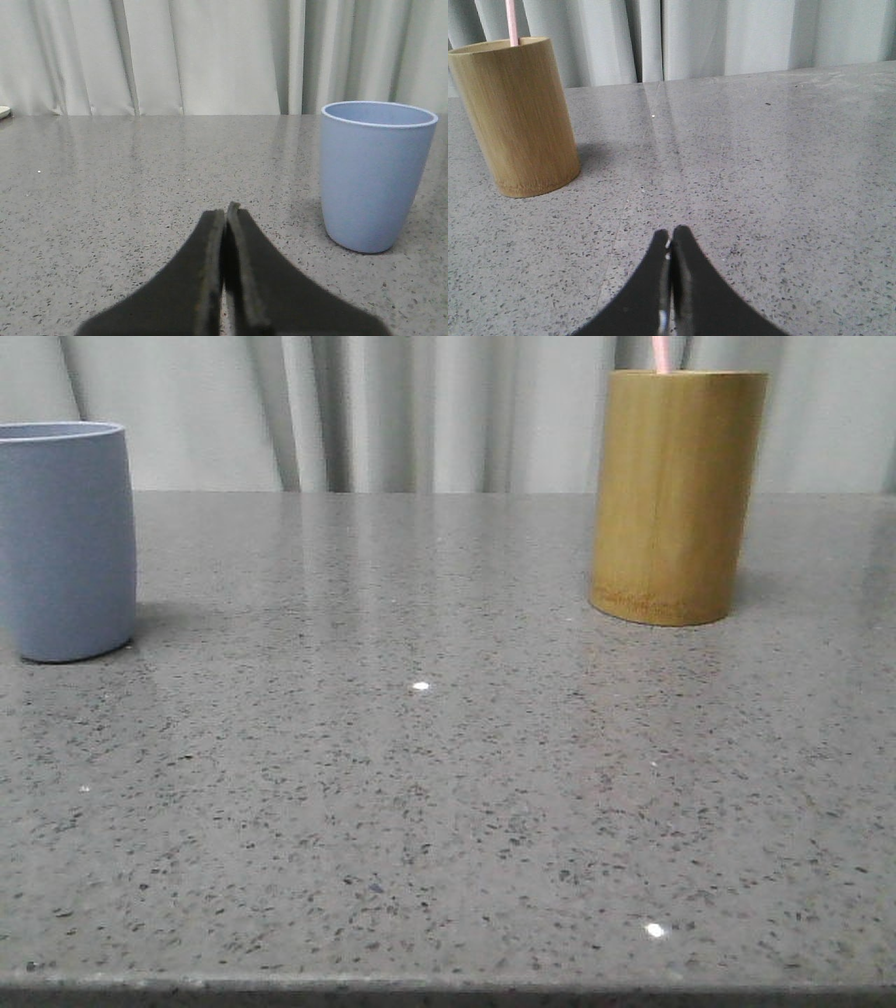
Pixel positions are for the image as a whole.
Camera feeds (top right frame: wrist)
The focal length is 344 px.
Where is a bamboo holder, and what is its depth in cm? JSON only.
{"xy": [514, 115], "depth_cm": 27.7}
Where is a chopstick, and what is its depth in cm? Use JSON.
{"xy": [512, 20], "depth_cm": 30.6}
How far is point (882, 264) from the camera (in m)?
0.204
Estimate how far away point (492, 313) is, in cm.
19.8
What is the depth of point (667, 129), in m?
0.434
